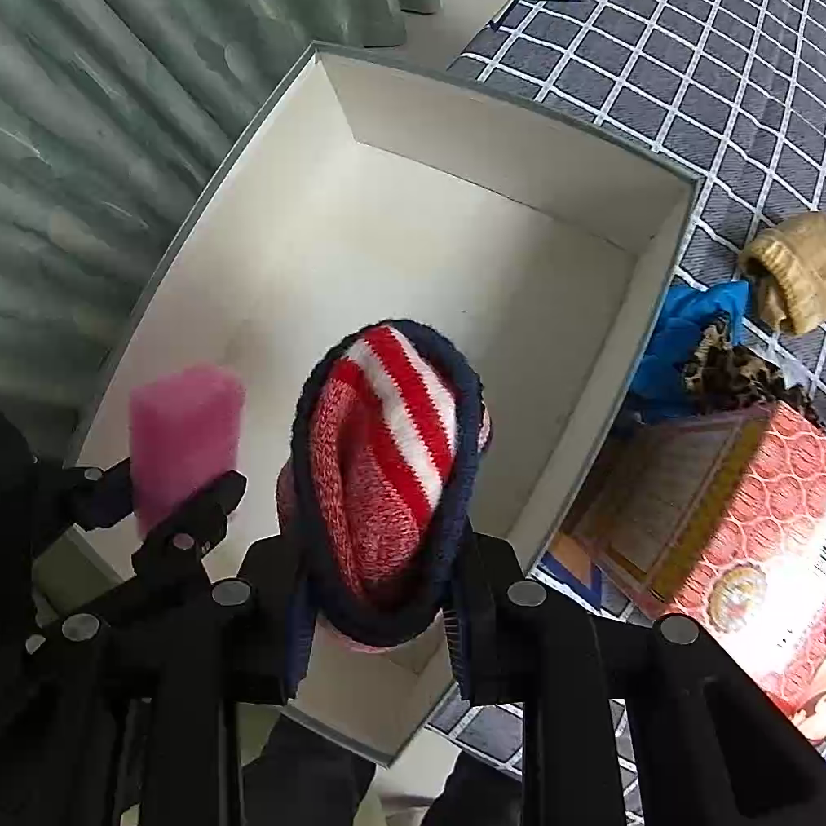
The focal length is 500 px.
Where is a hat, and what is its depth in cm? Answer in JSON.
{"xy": [387, 456], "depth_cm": 9.0}
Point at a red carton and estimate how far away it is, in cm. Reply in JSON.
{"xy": [787, 529], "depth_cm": 10.6}
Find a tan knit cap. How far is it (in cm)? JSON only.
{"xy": [795, 272], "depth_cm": 21.3}
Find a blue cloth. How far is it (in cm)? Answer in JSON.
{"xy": [697, 333], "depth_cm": 21.1}
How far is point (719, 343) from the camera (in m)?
0.201
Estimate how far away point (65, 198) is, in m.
0.611
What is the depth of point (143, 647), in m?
0.067
